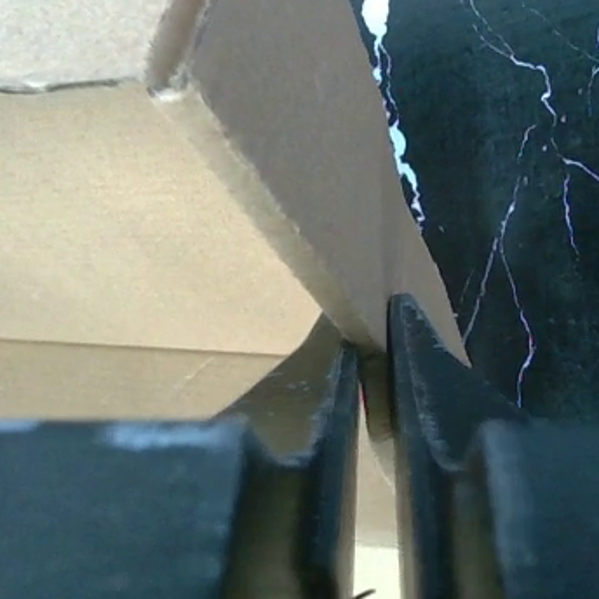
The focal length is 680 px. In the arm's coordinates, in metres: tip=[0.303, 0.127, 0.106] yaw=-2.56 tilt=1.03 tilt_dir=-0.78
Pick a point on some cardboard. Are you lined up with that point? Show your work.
Cardboard: at (107, 169)
Where the gripper would land if lowered vertically: (468, 307)
Offset right in the image: about -0.066 m
Offset up in the image: about 0.034 m
Image right, in the arm's axes = (cos(yaw), sin(yaw)) = (cos(-2.56), sin(-2.56)) = (-0.836, -0.549)
Image up, in the arm's axes = (-sin(yaw), cos(yaw)) = (0.549, -0.836)
Move = offset right * image right + offset up * image up = -0.066 * (-0.836, -0.549) + 0.034 * (0.549, -0.836) = (0.074, 0.008) m
Target = tip + move = (0.303, 0.127) + (0.074, 0.008) = (0.377, 0.135) m
Length of the move = sqrt(0.074^2 + 0.008^2) = 0.074 m
Lined up (within 0.02 m)? 0.074 >= 0.02, so no
